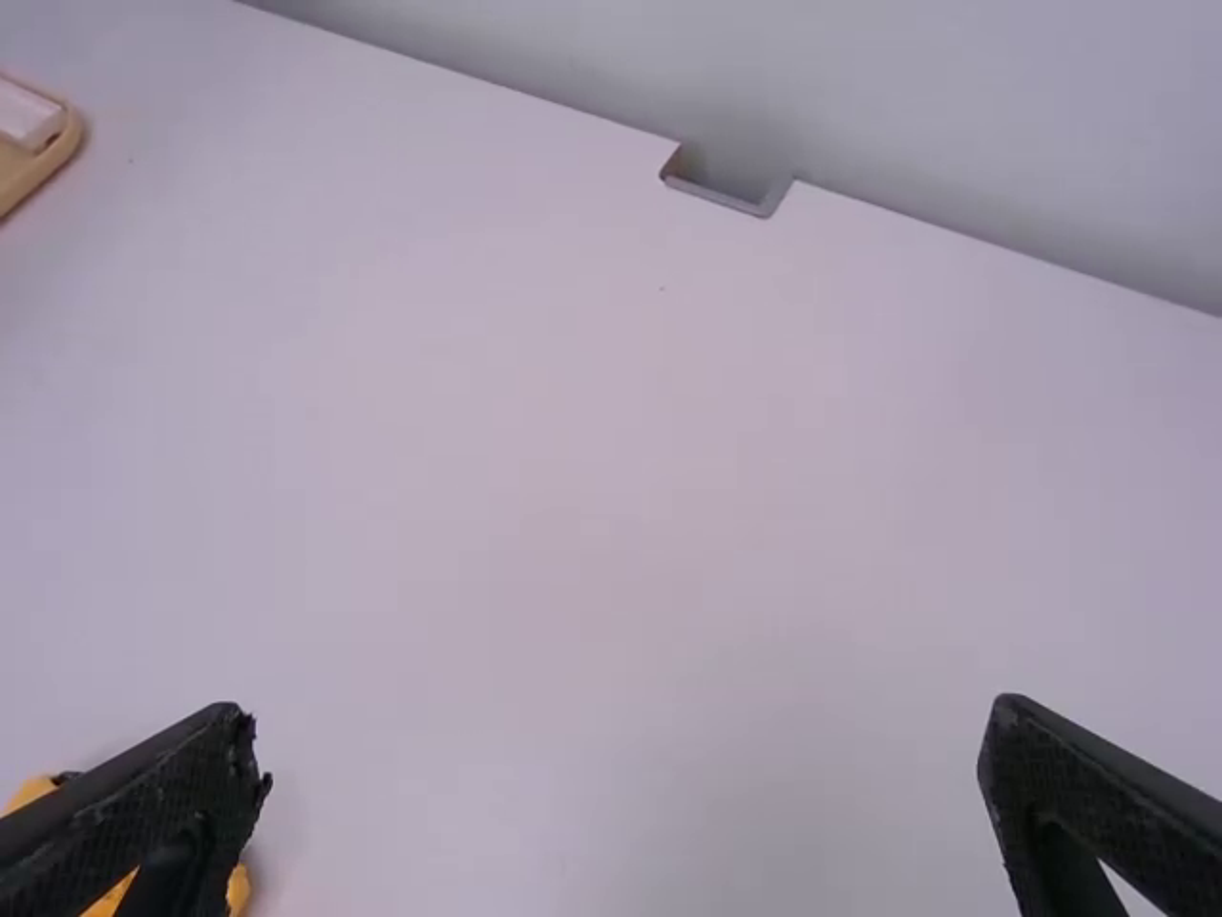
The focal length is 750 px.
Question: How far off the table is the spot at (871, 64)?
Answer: 5.3 centimetres.

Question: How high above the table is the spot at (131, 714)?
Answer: 0.0 centimetres.

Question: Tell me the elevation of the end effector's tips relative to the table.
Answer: 18.3 centimetres.

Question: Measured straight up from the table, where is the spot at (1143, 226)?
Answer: 1.5 centimetres.

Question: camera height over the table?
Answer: 28.3 centimetres.

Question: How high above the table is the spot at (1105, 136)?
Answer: 5.0 centimetres.

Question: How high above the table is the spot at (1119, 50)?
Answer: 8.4 centimetres.

